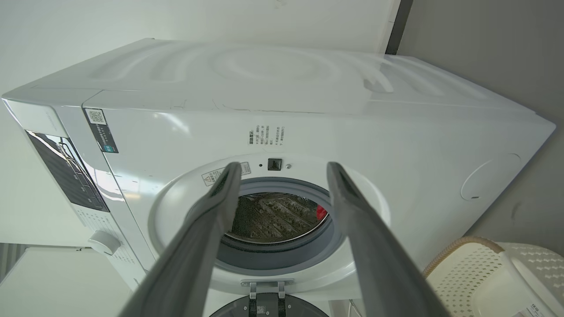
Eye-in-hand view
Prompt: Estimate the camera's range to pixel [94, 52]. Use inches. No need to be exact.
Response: About 28 inches

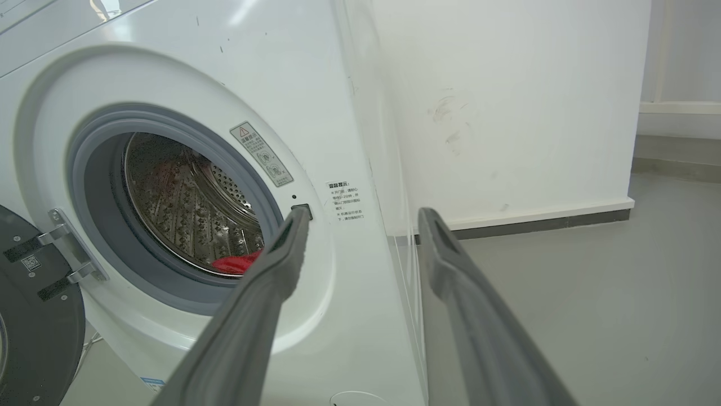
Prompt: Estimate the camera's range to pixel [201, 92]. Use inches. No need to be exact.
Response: About 11 inches

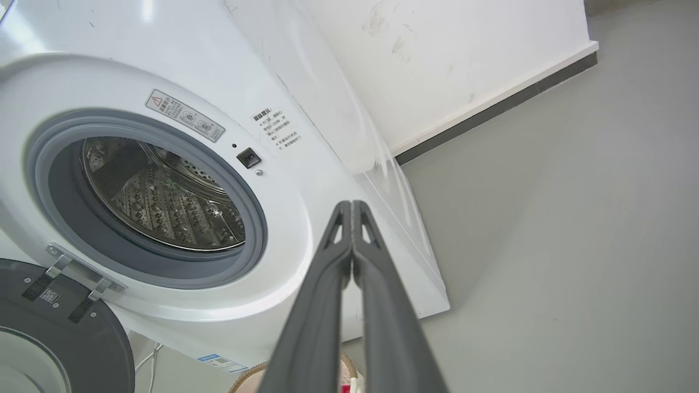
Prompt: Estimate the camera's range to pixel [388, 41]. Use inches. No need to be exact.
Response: About 30 inches

